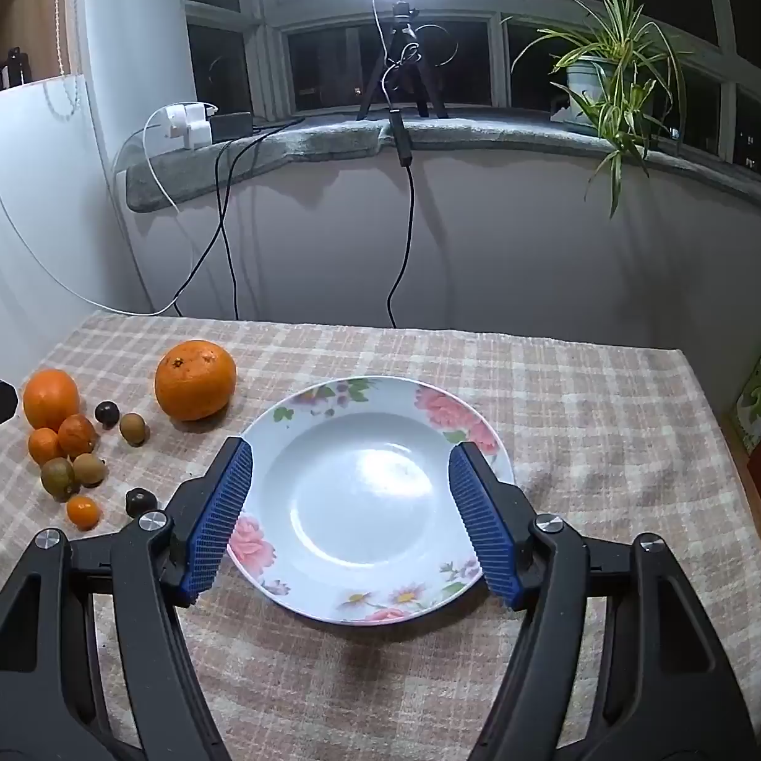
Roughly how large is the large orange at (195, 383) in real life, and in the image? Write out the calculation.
True size ≈ 6.4 cm
Opposite edges: (195, 339), (195, 421)
Size in pixels = 421 - 339 = 82 px
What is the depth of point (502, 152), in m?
0.376
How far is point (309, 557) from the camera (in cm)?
18.4
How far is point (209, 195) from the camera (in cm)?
49.7
